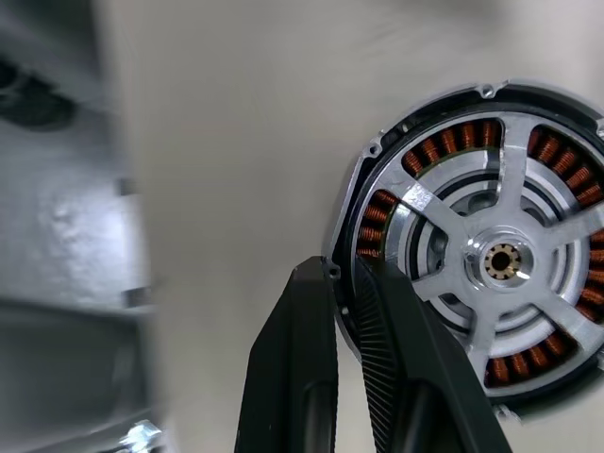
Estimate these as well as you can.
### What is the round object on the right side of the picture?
It looks like an electric motor with copper windings showing between its metal spokes.

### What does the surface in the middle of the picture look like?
It is a plain, smooth, pale beige-grey surface.

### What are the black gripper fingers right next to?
They are right next to the lower-left edge of the round motor.

### Depth estimate for the spoked rotor at column 429, row 203, please. Answer in inches.
3.8 in

